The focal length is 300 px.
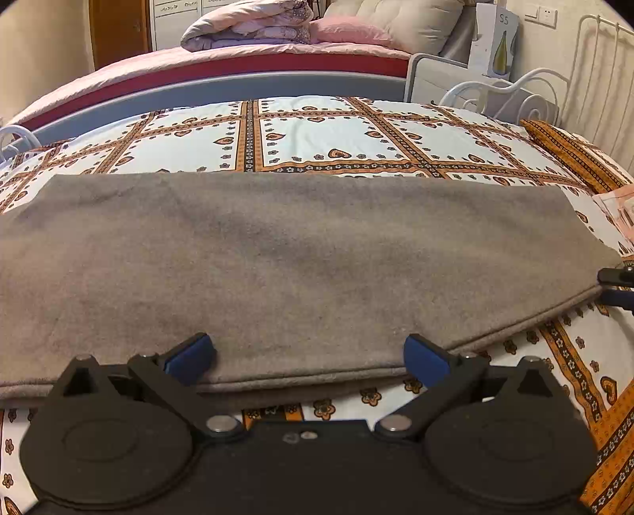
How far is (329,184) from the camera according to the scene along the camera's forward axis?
0.236 metres

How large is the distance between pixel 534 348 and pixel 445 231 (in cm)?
10.8

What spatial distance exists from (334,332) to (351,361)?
1.8 centimetres

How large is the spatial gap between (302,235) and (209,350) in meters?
0.096

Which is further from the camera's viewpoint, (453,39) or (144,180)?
(453,39)

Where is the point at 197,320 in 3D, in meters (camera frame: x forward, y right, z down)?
(0.146, -0.060, 0.026)

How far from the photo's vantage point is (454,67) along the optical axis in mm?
764

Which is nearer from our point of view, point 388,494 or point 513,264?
point 388,494

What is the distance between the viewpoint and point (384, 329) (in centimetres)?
14.9

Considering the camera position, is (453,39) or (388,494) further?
(453,39)

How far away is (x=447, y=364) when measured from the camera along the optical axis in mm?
96

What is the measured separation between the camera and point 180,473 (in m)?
0.042

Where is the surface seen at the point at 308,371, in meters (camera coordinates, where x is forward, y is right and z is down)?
(0.131, -0.001, 0.047)

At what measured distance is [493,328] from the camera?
143mm

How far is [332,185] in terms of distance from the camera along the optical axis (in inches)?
9.25

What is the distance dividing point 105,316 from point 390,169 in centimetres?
28.4

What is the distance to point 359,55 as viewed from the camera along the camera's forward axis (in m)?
0.902

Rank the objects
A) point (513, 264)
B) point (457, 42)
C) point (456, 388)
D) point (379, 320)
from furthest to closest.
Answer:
1. point (457, 42)
2. point (513, 264)
3. point (379, 320)
4. point (456, 388)

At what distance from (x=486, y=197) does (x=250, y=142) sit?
0.267 metres

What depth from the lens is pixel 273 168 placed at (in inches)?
10.95

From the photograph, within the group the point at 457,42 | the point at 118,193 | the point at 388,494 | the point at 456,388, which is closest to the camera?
the point at 388,494

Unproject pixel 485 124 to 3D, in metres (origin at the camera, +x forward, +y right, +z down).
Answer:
(0.491, 0.371, -0.309)

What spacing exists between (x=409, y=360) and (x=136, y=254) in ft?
0.585
